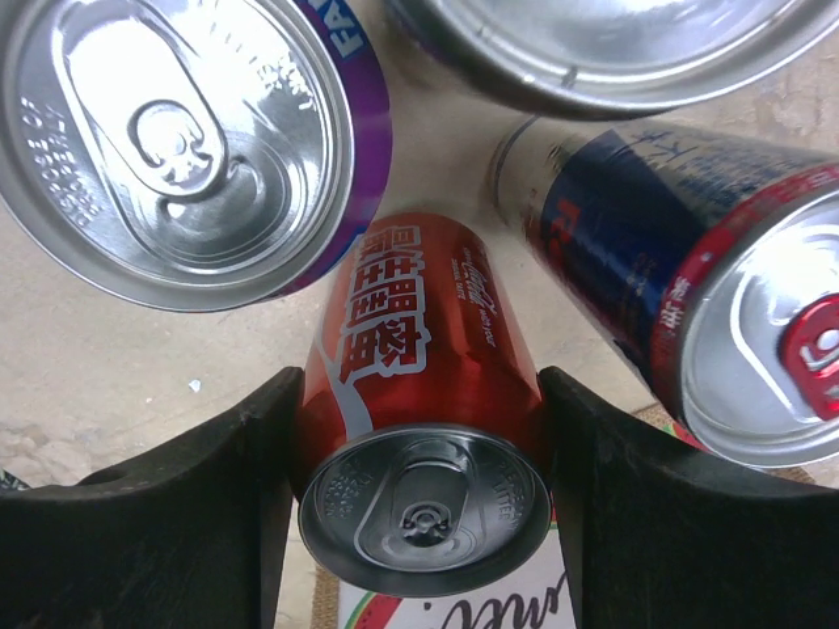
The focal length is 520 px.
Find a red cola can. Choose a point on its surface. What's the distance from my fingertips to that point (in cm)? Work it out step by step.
Where the fingertips would meet: pixel (424, 376), depth ≈ 15.0 cm
Red cola can: pixel (424, 442), depth ≈ 10.0 cm
Forward = object depth − fingertip depth = 10.0 − 15.0 = -5.0 cm
Right of the fingertips ≈ 0.0 cm
Down from the fingertips ≈ 0.8 cm
Total distance = √(forward² + right² + down²) = √((-5.0)² + 0.0² + 0.8²) = 5.1 cm
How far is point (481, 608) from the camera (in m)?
0.194
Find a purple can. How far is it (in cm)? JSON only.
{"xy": [197, 151], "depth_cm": 7.6}
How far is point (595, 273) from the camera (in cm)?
10.4
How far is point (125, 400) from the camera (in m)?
0.221
